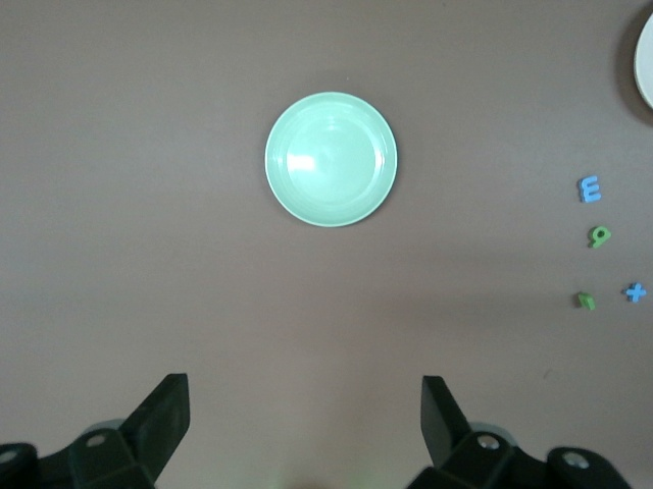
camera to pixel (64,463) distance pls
0.102 m from the camera.
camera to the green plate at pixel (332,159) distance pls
0.615 m from the camera.
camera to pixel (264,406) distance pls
0.678 m from the camera.
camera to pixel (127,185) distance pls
0.640 m from the camera.
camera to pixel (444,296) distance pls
0.638 m from the camera.
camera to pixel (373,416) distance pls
0.671 m from the camera.
